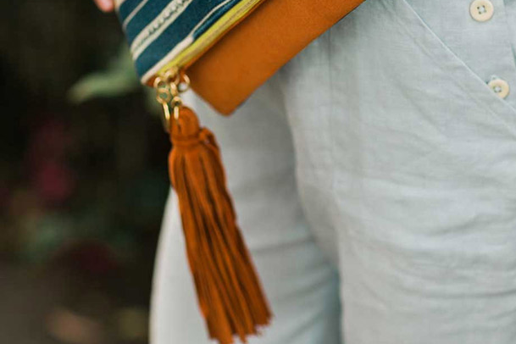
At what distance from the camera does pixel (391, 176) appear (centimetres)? 74.7 cm
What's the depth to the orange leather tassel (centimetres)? 81.9 cm
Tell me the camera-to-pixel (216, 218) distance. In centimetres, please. 81.5 cm
